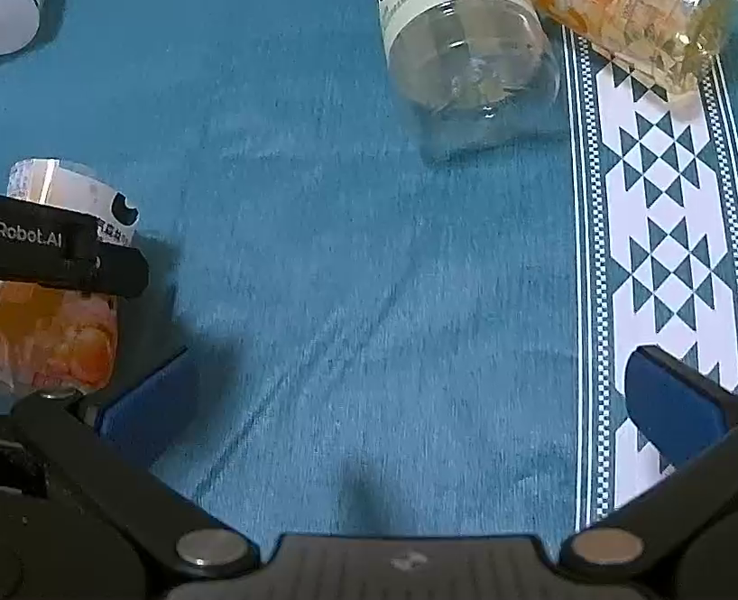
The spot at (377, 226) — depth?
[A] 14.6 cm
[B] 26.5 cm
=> [B]
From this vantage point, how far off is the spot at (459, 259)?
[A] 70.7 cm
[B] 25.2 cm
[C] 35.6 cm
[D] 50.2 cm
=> [B]
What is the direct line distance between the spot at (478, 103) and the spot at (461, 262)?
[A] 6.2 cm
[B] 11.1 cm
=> [A]
